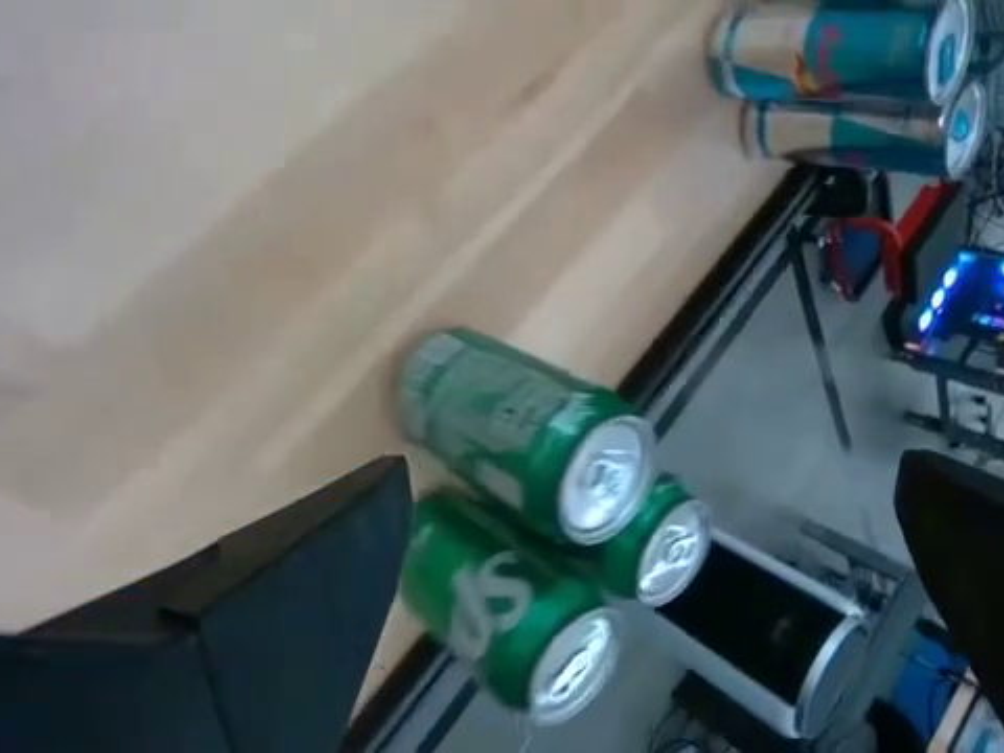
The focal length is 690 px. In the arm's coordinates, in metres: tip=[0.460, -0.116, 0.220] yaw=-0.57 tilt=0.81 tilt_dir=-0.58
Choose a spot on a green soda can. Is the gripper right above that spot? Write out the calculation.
Green soda can: at (517, 615)
Going straight down, the gripper lands at: (180, 277)
Offset right in the image ≈ 0.076 m
Offset up in the image ≈ -0.144 m
Image right, in the arm's axes = (cos(yaw), sin(yaw)) = (cos(-0.57), sin(-0.57)) = (0.842, -0.540)
Image up, in the arm's axes = (-sin(yaw), cos(yaw)) = (0.540, 0.842)
Move = offset right * image right + offset up * image up = 0.076 * (0.842, -0.540) + (-0.144) * (0.540, 0.842) = (-0.014, -0.162) m
New position = tip + move = (0.460, -0.116) + (-0.014, -0.162) = (0.446, -0.278) m
Distance to move = sqrt((-0.014)^2 + (-0.162)^2) = 0.163 m
Lined up (within 0.02 m)? 0.163 >= 0.02, so no
